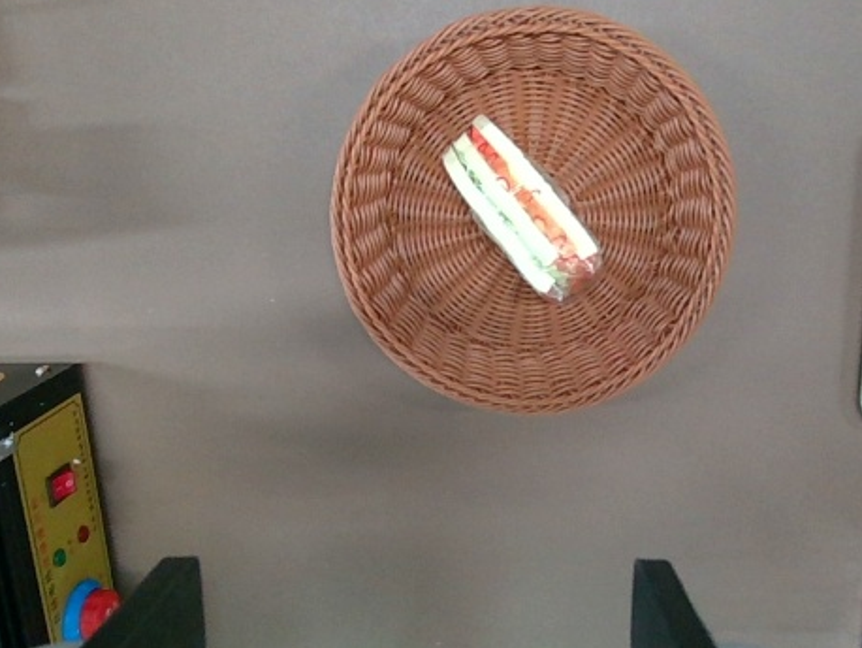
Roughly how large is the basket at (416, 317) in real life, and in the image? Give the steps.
True size ~ 28.9 cm
Edges: (532, 8), (532, 411)
Apparent size = 411 - 8 = 403 px
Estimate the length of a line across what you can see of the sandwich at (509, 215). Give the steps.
True size ~ 5.4 cm
Edges: (487, 234), (550, 183)
Apparent size = sqrt((550 - 487)**2 + (234 - 183)**2) = 81 px
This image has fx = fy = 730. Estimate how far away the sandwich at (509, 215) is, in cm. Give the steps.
Distance = focal length * true size / apparent size = 730 * 5.4 / 81 = 48.7 cm
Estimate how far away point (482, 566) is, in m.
0.665
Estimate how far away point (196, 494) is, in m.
0.651
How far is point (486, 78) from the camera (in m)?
0.543
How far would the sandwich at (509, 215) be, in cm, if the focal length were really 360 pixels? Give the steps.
Distance = focal length * true size / apparent size = 360 * 5.4 / 81 = 24.0 cm
